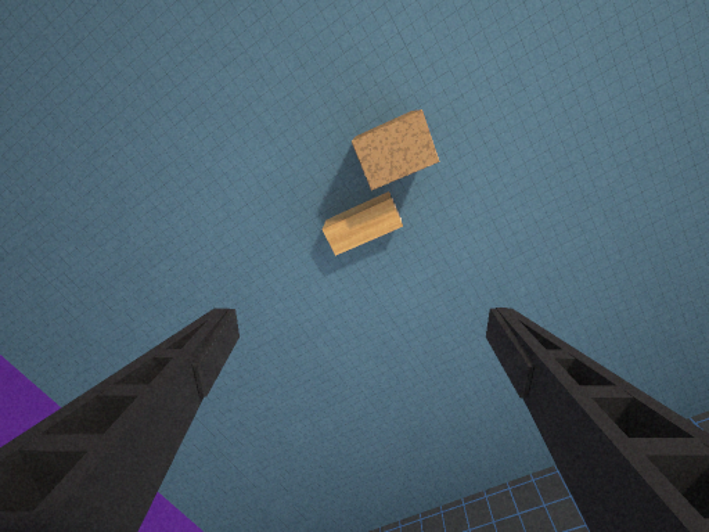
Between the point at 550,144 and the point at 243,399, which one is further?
the point at 243,399

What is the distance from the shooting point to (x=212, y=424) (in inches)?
24.62

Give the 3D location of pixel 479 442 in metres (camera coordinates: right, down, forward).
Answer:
(0.213, 0.300, 0.615)

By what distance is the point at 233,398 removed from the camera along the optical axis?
601 mm

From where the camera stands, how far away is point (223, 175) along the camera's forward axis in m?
0.461

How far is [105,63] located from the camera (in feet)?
1.370

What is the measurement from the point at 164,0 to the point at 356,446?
68.1 cm

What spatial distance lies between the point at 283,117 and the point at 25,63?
0.995ft

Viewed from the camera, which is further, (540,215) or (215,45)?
(540,215)

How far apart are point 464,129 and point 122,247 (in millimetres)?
480

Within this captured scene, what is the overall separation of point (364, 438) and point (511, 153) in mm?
501

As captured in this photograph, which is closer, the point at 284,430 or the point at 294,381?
the point at 294,381

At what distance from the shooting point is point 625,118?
417mm

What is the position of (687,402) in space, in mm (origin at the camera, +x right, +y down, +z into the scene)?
(520, 213, 565)

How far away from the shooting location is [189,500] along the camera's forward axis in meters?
0.704

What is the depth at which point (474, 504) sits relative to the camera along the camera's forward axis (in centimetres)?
64.7

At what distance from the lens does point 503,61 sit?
400 millimetres
